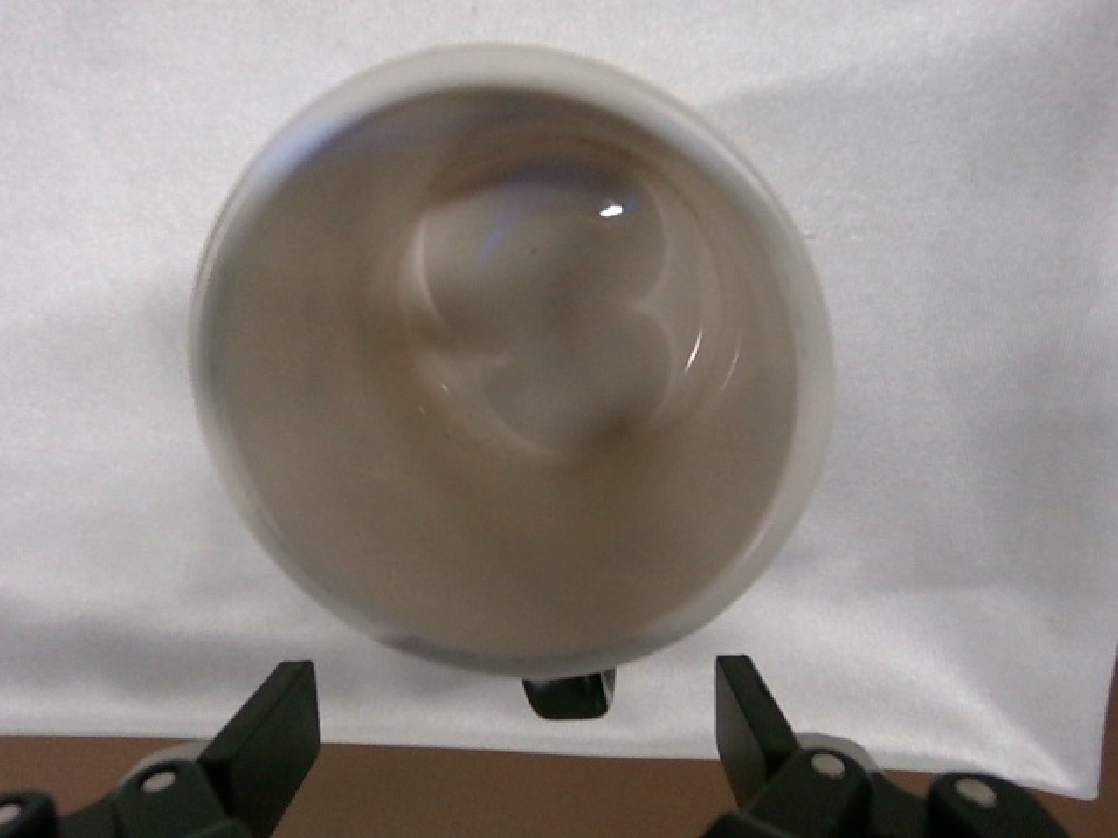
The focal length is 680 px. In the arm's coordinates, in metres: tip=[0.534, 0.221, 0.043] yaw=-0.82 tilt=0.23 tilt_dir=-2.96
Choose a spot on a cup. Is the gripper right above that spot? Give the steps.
Cup: pixel (510, 353)
Spot straight below the gripper: (540, 585)
Error right in the picture ≈ -0.007 m
Error up in the picture ≈ 0.069 m
Picture right, in the arm's axes = (cos(yaw), sin(yaw)) = (cos(-0.82), sin(-0.82)) = (0.682, -0.731)
Picture up, in the arm's axes = (-sin(yaw), cos(yaw)) = (0.731, 0.682)
Move = error right × picture right + error up × picture up = -0.007 × (0.682, -0.731) + 0.069 × (0.731, 0.682) = (0.046, 0.052) m
Goal = tip + move = (0.534, 0.221) + (0.046, 0.052) = (0.580, 0.273) m
Length of the move = √(0.046² + 0.052²) = 0.069 m
Lined up (within 0.02 m)? 0.069 ≥ 0.02, so no
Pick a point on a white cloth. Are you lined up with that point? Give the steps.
White cloth: pixel (930, 624)
Spot straight below the gripper: (540, 585)
Error right in the picture ≈ 0.111 m
Error up in the picture ≈ -0.006 m
Picture right, in the arm's axes = (cos(yaw), sin(yaw)) = (cos(-0.82), sin(-0.82)) = (0.682, -0.731)
Picture up, in the arm's axes = (-sin(yaw), cos(yaw)) = (0.731, 0.682)
Move = error right × picture right + error up × picture up = 0.111 × (0.682, -0.731) + (-0.006) × (0.731, 0.682) = (0.071, -0.085) m
Goal = tip + move = (0.534, 0.221) + (0.071, -0.085) = (0.605, 0.136) m
Length of the move = √(0.071² + (-0.085)²) = 0.111 m
Lined up (within 0.02 m)? 0.111 ≥ 0.02, so no
